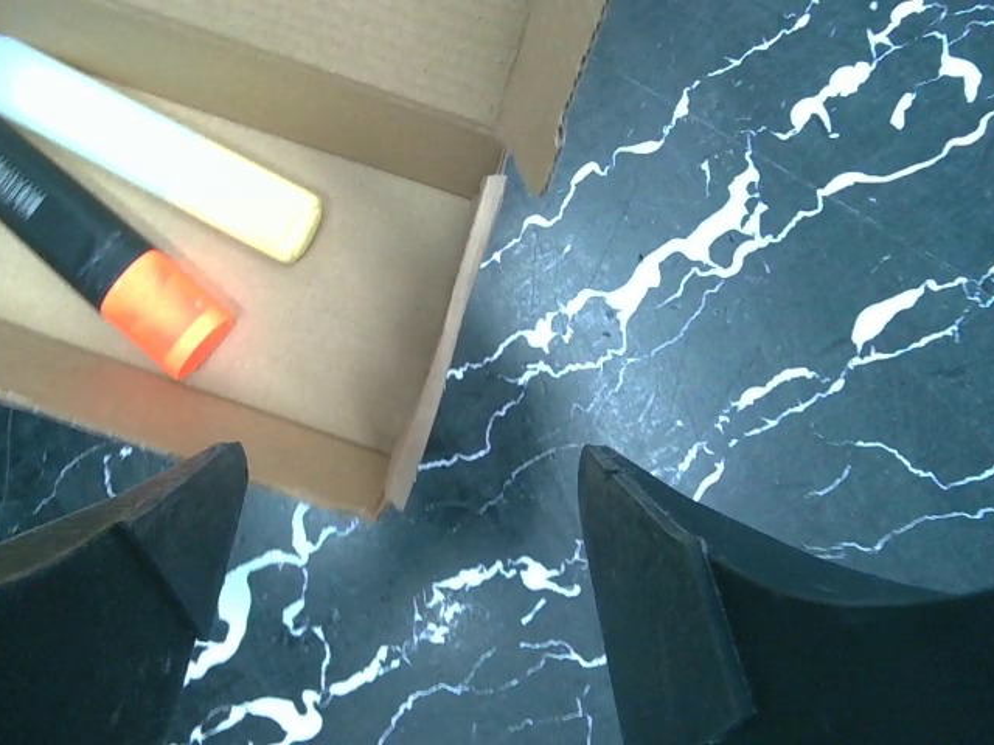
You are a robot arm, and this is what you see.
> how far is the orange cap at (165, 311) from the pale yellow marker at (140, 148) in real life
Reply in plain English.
As the crow flies, the pale yellow marker to the orange cap is 0.051m.
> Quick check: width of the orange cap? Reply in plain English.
To fit around the orange cap, the fingers should spread 0.035m.
